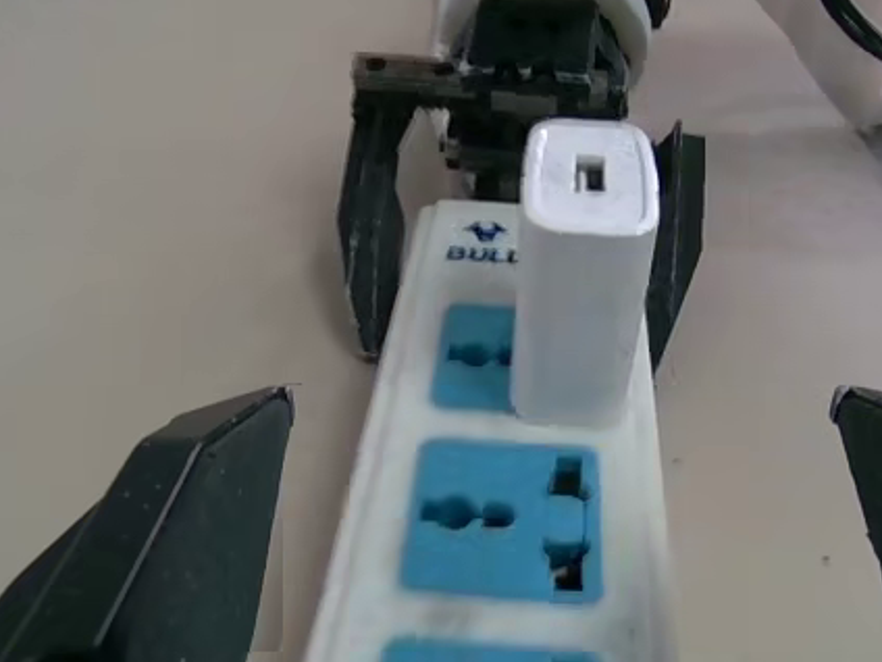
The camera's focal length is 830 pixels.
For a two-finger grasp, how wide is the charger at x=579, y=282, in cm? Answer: 2
